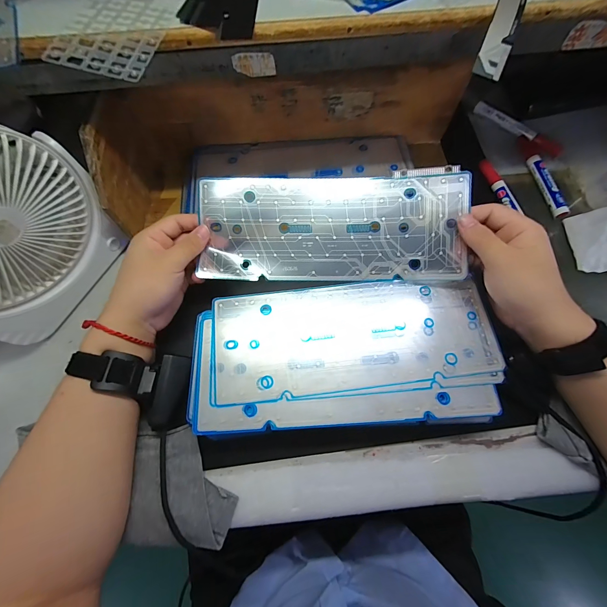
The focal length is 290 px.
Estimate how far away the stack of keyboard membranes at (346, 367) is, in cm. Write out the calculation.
Edges: (192, 364), (500, 348)
Real size ≈ 30.8 cm
Size in the image = sqrt((500 - 192)^2 + (364 - 348)^2) = 308 px
Depth = focal length * real size / size in the image = 290 * 30.8 / 308 = 29.0 cm
